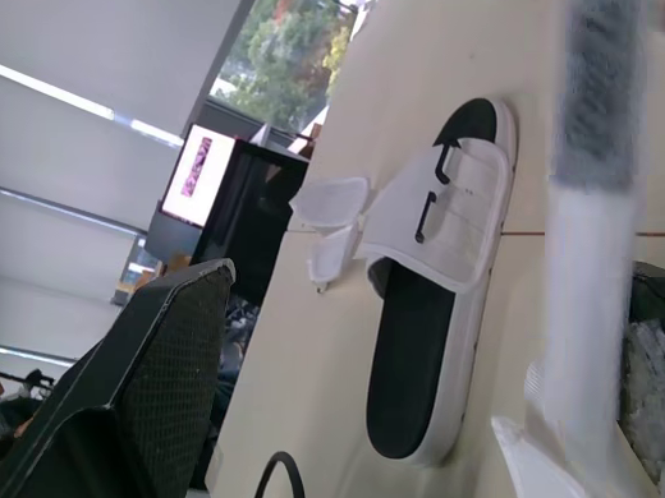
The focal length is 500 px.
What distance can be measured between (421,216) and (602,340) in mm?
241

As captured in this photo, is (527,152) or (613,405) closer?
(613,405)

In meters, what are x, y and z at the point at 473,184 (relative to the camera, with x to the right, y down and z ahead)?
(0.093, -0.042, 0.321)

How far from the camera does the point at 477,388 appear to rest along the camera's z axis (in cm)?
30.0

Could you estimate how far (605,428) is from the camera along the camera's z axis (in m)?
0.078

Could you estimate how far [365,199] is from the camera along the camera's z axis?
417mm

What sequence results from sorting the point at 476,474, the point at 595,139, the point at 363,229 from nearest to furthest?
the point at 595,139, the point at 476,474, the point at 363,229

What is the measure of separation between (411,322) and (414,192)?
0.296 ft

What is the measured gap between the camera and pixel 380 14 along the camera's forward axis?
2.860 feet

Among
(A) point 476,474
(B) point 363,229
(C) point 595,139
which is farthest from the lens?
(B) point 363,229

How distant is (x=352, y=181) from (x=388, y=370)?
17.6 cm

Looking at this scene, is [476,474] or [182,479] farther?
[476,474]

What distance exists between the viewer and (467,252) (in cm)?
31.5

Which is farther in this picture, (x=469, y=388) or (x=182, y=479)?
(x=469, y=388)

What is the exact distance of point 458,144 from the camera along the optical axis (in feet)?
1.081

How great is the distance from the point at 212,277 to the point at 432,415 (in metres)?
0.241

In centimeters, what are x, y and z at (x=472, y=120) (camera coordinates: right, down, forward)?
(10.4, -9.5, 36.0)

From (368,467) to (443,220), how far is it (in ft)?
0.671

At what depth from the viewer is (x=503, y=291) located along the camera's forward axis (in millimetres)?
306

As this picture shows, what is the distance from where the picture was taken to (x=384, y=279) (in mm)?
389

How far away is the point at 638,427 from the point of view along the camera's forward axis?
0.073 meters

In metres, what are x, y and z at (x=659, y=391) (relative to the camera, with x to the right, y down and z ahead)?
(0.047, 0.020, 0.068)

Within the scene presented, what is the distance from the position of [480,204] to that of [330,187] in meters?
0.178
